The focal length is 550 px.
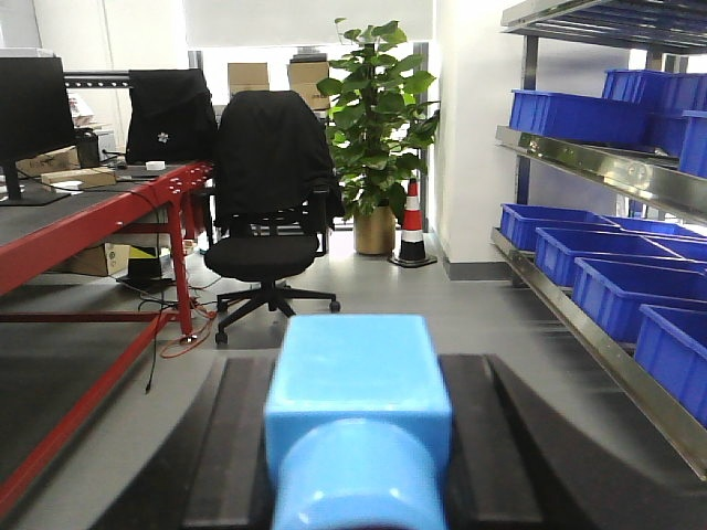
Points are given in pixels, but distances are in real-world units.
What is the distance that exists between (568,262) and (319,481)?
2094mm

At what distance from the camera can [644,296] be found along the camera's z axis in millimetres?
1600

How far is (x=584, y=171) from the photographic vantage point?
5.944 ft

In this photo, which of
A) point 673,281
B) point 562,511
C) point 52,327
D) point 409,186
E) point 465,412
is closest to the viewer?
point 562,511

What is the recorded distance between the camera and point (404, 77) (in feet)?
10.804

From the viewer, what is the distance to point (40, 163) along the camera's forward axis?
7.328ft

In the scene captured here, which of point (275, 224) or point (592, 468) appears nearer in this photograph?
point (592, 468)

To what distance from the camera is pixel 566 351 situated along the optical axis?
7.450ft

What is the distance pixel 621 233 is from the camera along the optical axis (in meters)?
2.292

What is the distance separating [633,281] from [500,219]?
1102mm

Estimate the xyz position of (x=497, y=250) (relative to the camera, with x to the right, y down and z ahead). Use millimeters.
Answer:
(744, 5, 2749)

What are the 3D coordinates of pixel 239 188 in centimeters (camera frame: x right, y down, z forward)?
(-52.7, -29.3, 265.6)

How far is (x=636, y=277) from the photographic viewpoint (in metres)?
1.886

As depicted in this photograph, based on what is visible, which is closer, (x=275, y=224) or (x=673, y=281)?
(x=673, y=281)

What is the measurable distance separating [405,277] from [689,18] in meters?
1.798

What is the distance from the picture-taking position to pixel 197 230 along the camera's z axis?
2.642 metres

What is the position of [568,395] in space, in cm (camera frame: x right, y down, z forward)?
(78.4, 52.5, 197.9)

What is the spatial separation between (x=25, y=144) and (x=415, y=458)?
2036 millimetres

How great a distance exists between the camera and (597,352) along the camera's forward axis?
1.690 meters

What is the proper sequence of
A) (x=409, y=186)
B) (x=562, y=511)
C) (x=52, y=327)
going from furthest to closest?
1. (x=409, y=186)
2. (x=52, y=327)
3. (x=562, y=511)

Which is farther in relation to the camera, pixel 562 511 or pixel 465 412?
pixel 465 412

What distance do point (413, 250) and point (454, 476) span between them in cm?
327.6

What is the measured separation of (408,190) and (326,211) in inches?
34.33
